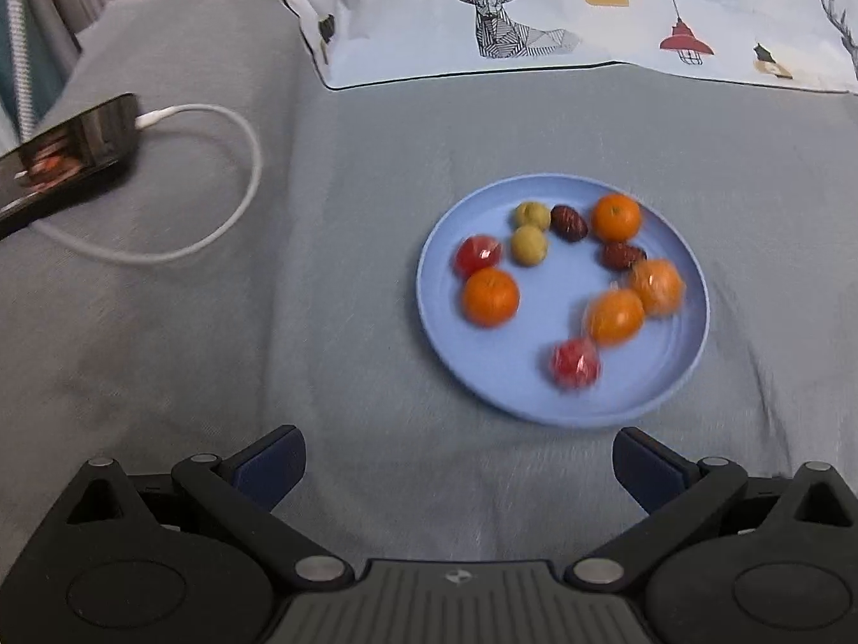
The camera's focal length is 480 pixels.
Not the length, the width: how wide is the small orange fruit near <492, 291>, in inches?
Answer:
about 1.4 in
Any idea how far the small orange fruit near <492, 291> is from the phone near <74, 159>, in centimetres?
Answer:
about 26.1 cm
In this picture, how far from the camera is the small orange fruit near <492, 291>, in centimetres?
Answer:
about 29.1 cm
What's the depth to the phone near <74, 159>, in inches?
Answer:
about 7.0 in
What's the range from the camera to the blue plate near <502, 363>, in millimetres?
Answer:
about 293 mm
